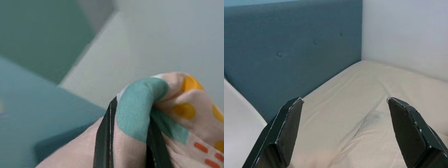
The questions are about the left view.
1. Is the teal-patched fabric @ (139, 105) nearer the camera than pixel (12, 153), or is it the reverse?
teal-patched fabric @ (139, 105)
2. Quick one: depth of pixel (131, 119) in cm? Just the number.
6.4
3. At what distance from the camera does pixel (175, 109) appear in cm? Just the number.
9.1
4. Is it more than 40 cm from the camera to pixel (159, 36)? Write 1 for yes and 0 for no.
1
5. I'm wondering how far the teal-patched fabric @ (139, 105) is from pixel (175, 109). [cm] Just the number.
3.7
6. What's the depth to pixel (35, 117) in cm? Just the number.
80.0
7. Depth-wise, how much farther is pixel (193, 119) than pixel (140, 90) in cm? Just the number.
2.1
8. Distance between pixel (12, 153) and pixel (140, 90) please
[cm] Just the number.
101.8
